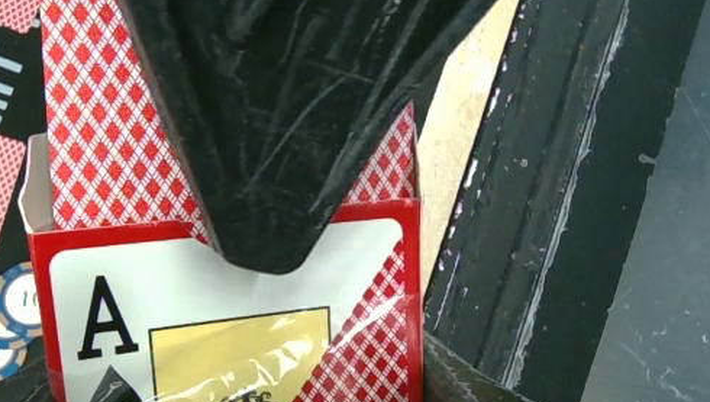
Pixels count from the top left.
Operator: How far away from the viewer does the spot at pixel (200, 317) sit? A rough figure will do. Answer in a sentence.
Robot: The depth at the spot at pixel (200, 317) is 10 centimeters.
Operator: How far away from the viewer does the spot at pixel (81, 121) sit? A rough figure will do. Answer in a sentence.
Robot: The depth at the spot at pixel (81, 121) is 10 centimeters.
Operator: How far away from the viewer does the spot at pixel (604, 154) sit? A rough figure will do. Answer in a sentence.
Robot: The depth at the spot at pixel (604, 154) is 40 centimeters.
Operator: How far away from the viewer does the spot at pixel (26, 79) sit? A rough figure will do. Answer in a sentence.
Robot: The depth at the spot at pixel (26, 79) is 33 centimeters.
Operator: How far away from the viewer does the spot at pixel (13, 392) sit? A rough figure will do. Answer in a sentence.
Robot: The depth at the spot at pixel (13, 392) is 9 centimeters.
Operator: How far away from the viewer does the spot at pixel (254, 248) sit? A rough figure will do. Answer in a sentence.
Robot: The depth at the spot at pixel (254, 248) is 9 centimeters.
